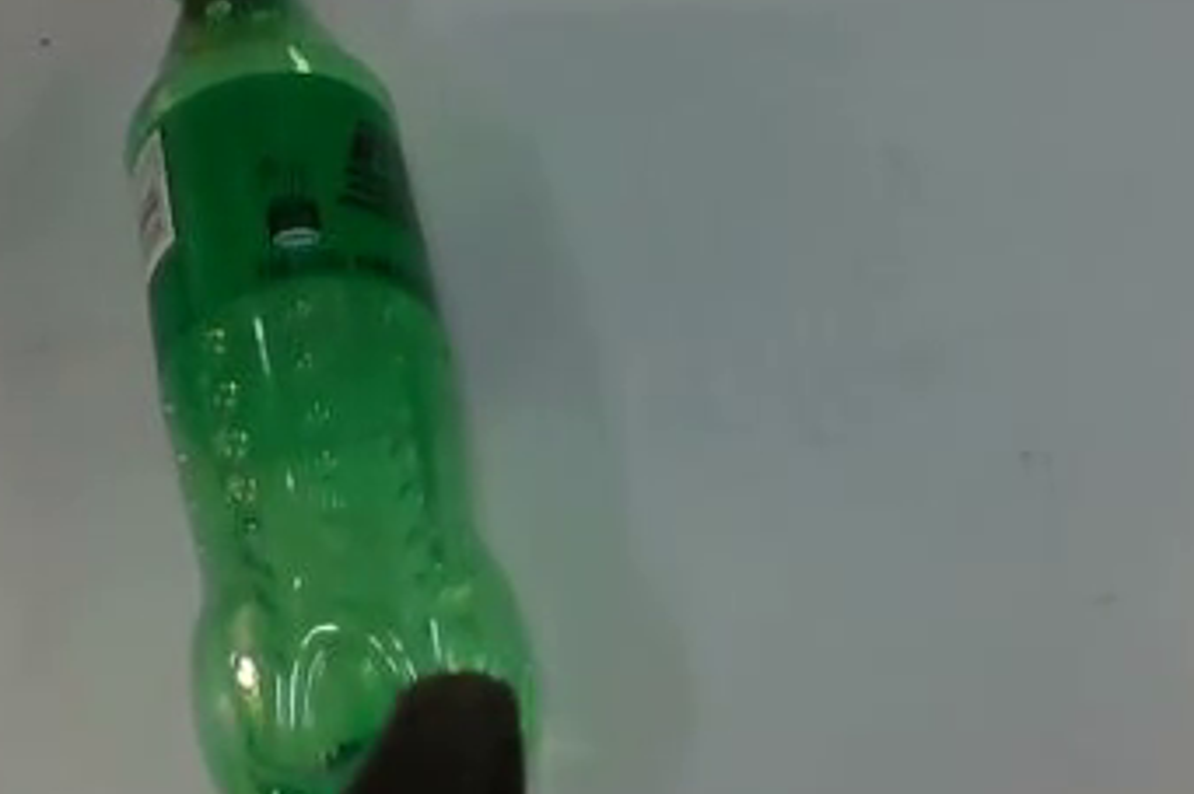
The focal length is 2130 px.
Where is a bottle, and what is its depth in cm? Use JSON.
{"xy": [351, 582], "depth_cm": 36.9}
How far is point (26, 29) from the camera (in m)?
0.563
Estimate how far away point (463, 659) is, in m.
0.372
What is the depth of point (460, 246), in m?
0.508
